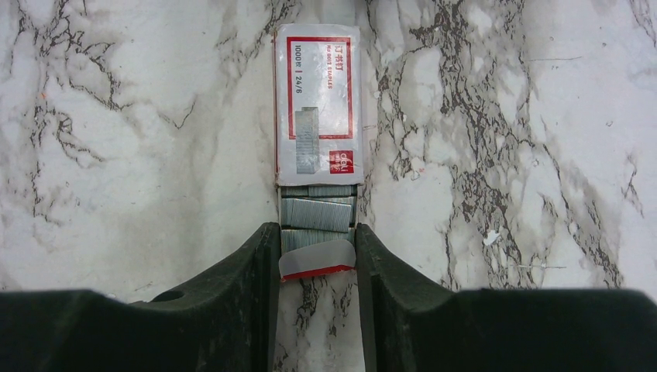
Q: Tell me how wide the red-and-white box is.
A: 1.4 in
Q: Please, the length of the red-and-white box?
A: 2.7 in
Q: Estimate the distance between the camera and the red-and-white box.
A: 5.6 in
